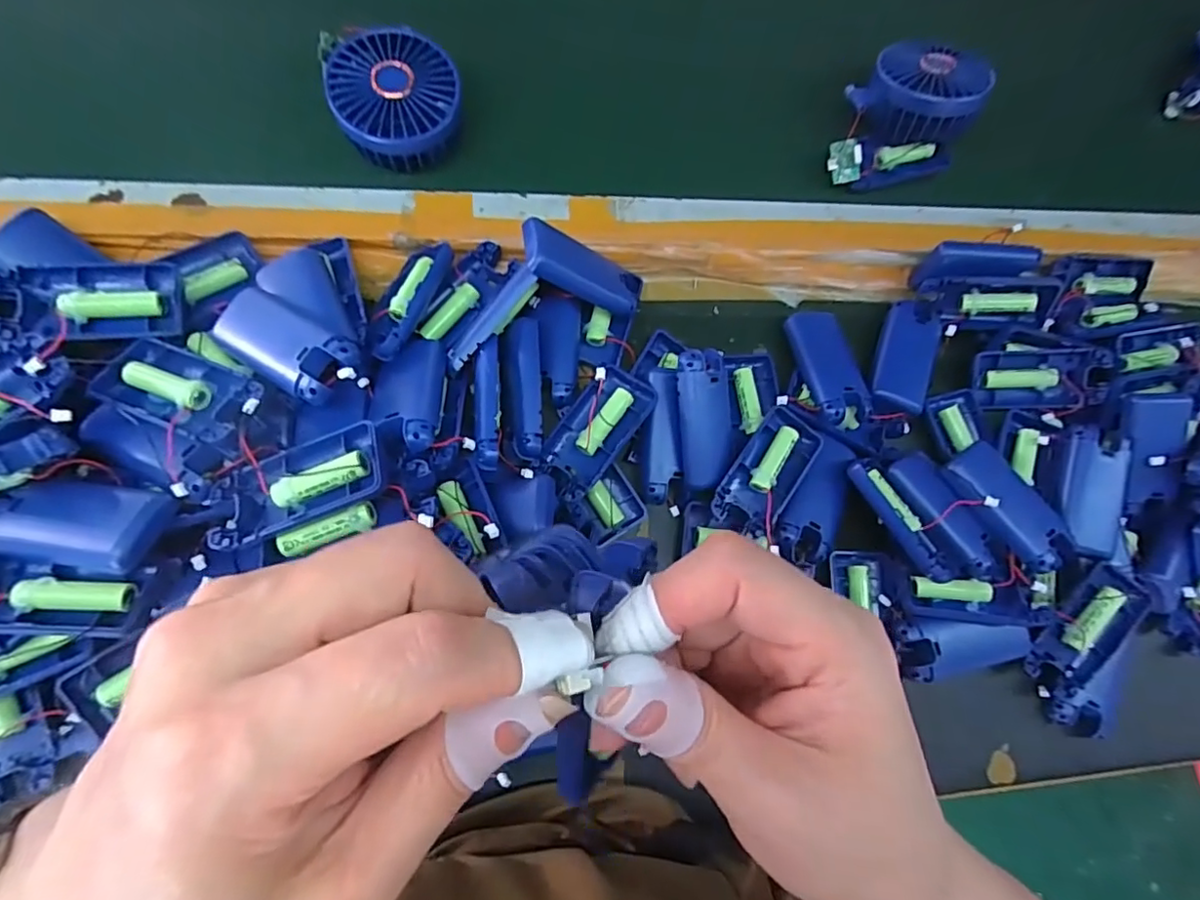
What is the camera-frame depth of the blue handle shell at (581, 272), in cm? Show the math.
Edges: (523, 238), (637, 306)
Physical size across the line of sight ≈ 9.1 cm
Apparent size = √((637 − 523)² + (306 − 238)²) = 133 px
Focal length ≈ 580 px
Distance = focal length × physical size ÷ apparent size = 580 × 9.1 ÷ 133 = 39.7 cm
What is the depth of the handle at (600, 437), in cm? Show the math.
Edges: (640, 380), (565, 490)
Physical size across the line of sight ≈ 8.9 cm
Apparent size = √((640 − 565)² + (490 − 380)²) = 133 px
Distance = focal length × physical size ÷ apparent size = 580 × 8.9 ÷ 133 = 38.8 cm
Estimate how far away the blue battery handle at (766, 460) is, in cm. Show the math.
Edges: (799, 413), (721, 527)
Physical size across the line of sight ≈ 9.7 cm
Apparent size = √((799 − 721)² + (527 − 413)²) = 138 px
Distance = focal length × physical size ÷ apparent size = 580 × 9.7 ÷ 138 = 40.8 cm
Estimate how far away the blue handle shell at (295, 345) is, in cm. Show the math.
Edges: (228, 305), (353, 375)
Physical size across the line of sight ≈ 8.5 cm
Apparent size = √((353 − 228)² + (375 − 305)²) = 143 px
Distance = focal length × physical size ÷ apparent size = 580 × 8.5 ÷ 143 = 34.5 cm
